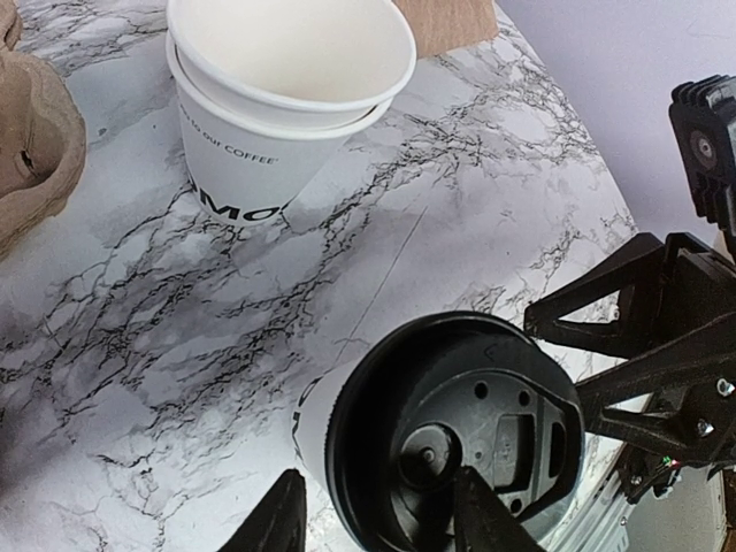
From where the camera stands, is the takeout coffee seen at x=506, y=380 or the surface at x=221, y=173 closer? Reply in plain English. Of the two, the takeout coffee seen at x=506, y=380 and the surface at x=221, y=173, the one nearest the camera is the takeout coffee seen at x=506, y=380.
Say the depth of the surface at x=441, y=383. [inches] No need to be exact. Reply in plain English. The distance between the camera and the surface at x=441, y=383 comes out to 4 inches.
I'm wondering how far the surface at x=154, y=129 is from the takeout coffee seen at x=506, y=380. [inches] No need to be exact. Reply in plain English. As the crow flies, the takeout coffee seen at x=506, y=380 to the surface at x=154, y=129 is 9 inches.
What's the camera depth reading for the surface at x=198, y=90, in inches? No need to be exact. Reply in plain English. In camera coordinates, the surface at x=198, y=90 has a depth of 4 inches.
Check which of the surface at x=305, y=136 and the surface at x=154, y=129 is farther from the camera. Reply in plain English. Of the surface at x=305, y=136 and the surface at x=154, y=129, the more remote from the camera is the surface at x=154, y=129.
